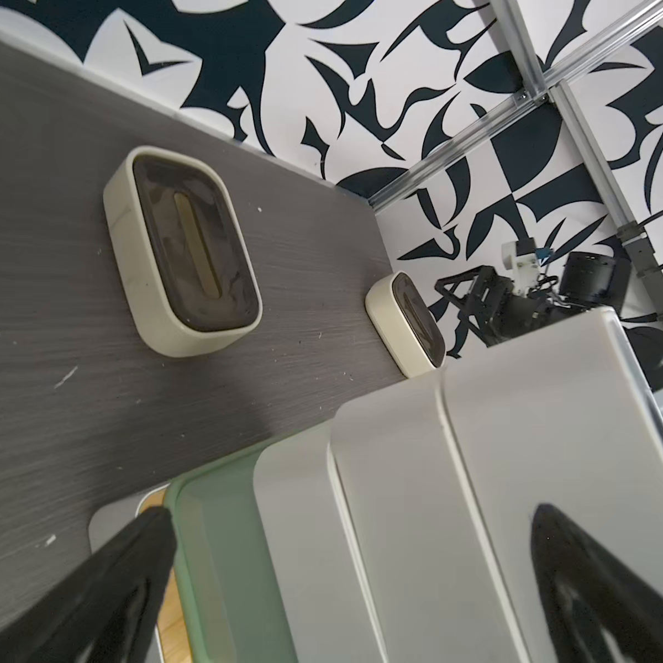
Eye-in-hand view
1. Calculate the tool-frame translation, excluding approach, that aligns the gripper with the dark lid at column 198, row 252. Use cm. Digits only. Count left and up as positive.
[15.0, -2.8]
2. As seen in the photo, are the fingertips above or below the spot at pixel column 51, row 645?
above
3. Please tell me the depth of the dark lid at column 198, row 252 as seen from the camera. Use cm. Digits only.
38.6
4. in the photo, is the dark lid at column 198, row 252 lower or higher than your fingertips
higher
